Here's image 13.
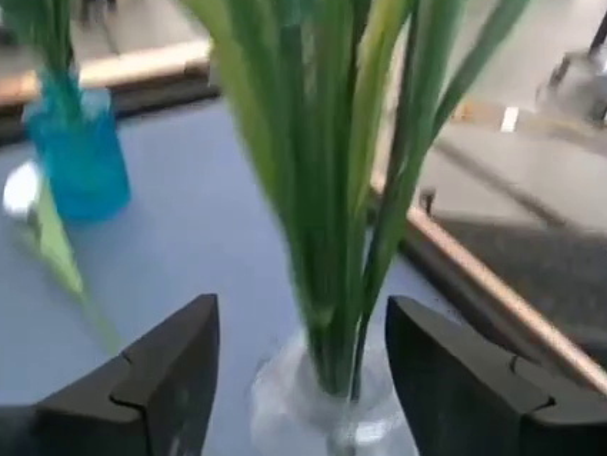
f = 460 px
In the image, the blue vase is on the left.
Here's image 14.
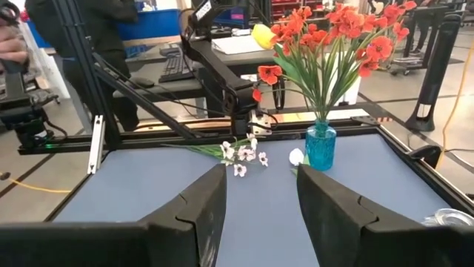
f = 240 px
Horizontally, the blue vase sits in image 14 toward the right.
